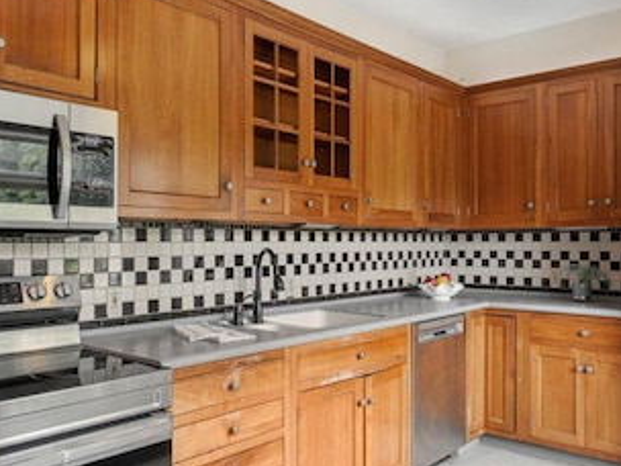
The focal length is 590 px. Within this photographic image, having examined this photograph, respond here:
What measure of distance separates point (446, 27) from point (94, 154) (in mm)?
2867

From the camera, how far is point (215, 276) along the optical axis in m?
2.83

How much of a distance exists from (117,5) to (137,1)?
0.09 metres

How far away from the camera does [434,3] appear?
142 inches

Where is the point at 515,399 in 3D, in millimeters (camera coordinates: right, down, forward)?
(1207, 982, 3478)

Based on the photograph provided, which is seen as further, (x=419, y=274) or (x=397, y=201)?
(x=419, y=274)

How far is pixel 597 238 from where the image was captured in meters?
3.79

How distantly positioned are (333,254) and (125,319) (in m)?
1.48

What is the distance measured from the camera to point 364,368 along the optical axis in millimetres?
2656

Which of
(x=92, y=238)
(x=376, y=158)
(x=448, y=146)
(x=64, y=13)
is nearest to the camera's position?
(x=64, y=13)

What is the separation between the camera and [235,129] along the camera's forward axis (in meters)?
2.52

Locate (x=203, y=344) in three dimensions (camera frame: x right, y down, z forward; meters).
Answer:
(-0.39, 0.40, 2.11)

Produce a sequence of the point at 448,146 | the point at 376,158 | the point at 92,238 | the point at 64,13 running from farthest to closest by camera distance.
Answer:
the point at 448,146, the point at 376,158, the point at 92,238, the point at 64,13

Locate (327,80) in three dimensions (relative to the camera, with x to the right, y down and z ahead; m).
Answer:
(0.09, -0.79, 3.09)

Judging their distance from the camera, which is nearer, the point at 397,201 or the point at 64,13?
the point at 64,13

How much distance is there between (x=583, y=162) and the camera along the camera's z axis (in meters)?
3.61

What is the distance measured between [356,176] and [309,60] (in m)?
0.66

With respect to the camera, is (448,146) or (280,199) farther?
(448,146)

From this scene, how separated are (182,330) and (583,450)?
236 centimetres

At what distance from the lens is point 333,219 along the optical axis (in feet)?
9.90

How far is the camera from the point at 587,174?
359cm

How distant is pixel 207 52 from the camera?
7.91 feet

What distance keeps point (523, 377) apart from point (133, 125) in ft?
8.54
